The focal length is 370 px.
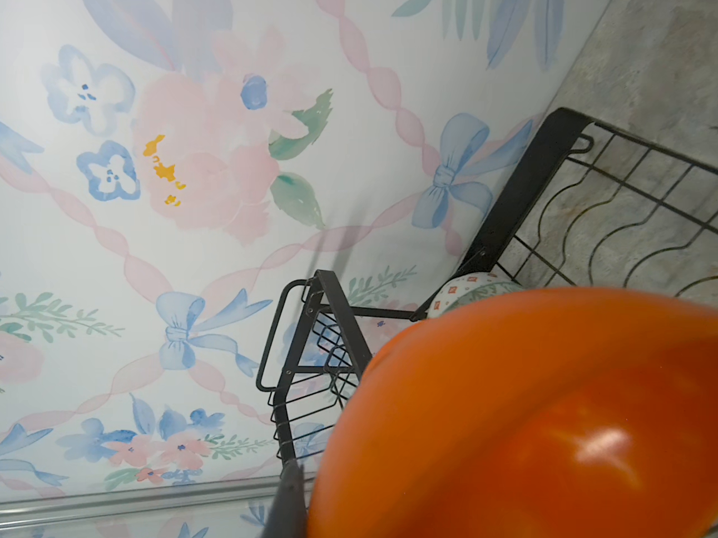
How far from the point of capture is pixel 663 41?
37.3 centimetres

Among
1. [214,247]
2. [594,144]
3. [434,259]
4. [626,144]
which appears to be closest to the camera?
[626,144]

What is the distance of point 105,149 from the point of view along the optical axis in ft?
1.14

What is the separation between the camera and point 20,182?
1.106 ft

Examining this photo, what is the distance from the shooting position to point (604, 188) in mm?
379

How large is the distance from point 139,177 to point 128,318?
191 mm

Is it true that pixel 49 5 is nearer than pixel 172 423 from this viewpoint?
Yes

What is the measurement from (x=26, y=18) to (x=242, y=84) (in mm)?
176

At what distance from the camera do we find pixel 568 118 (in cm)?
38.0

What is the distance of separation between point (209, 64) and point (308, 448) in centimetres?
69.1

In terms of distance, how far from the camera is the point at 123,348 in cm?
48.6

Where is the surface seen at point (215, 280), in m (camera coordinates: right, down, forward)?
(-0.193, 0.015, 0.475)

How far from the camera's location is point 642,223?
34.8 cm

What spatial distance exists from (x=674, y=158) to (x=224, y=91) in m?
0.39

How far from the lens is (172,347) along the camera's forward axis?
1.684 ft

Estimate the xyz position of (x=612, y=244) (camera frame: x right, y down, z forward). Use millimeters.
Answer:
(225, -20, 367)

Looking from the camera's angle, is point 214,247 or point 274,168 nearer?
point 274,168

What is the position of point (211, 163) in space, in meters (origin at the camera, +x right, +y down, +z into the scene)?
(-0.162, -0.107, 0.390)

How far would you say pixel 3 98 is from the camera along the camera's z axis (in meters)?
0.30

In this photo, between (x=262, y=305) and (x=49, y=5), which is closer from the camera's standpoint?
(x=49, y=5)

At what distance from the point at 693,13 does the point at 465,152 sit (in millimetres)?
210

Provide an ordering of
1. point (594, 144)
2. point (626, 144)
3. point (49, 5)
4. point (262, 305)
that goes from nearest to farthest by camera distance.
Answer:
point (49, 5)
point (626, 144)
point (594, 144)
point (262, 305)

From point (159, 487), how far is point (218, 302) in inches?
17.78
